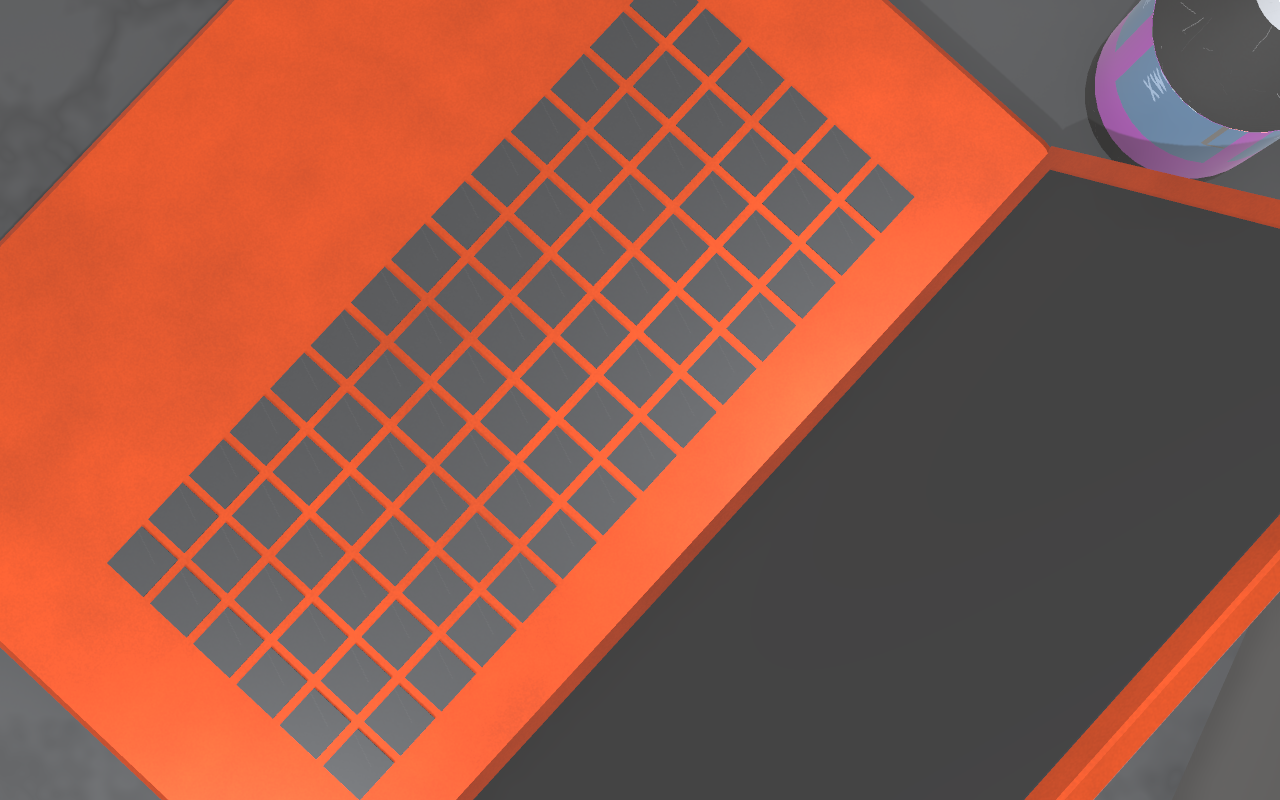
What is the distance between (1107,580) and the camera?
1.594 feet

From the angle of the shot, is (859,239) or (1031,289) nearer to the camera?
(1031,289)

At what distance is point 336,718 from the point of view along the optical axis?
0.637 meters

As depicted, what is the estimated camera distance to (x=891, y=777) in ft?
1.616

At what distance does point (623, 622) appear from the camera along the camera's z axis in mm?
638

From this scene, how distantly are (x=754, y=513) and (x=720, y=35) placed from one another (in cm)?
15.7

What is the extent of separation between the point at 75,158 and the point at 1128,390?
0.352 metres

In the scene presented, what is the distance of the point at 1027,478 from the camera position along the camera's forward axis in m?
0.537

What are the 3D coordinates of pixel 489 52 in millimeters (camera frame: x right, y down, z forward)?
(-49, -113, 654)

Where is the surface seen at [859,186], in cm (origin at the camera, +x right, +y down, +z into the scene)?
(7.1, -6.9, 65.0)

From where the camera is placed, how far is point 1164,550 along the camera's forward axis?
1.570 ft

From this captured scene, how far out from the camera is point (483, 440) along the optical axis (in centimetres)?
64.4

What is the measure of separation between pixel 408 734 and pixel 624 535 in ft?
0.306

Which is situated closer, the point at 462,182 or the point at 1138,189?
the point at 1138,189

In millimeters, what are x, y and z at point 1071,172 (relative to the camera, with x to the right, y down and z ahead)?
(136, -72, 632)

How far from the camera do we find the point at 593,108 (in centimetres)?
65.2

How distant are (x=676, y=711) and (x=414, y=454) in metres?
0.128

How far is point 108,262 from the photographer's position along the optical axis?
2.129ft

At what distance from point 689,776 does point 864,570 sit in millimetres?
75

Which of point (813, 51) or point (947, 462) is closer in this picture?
point (947, 462)

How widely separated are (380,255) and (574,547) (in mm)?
114
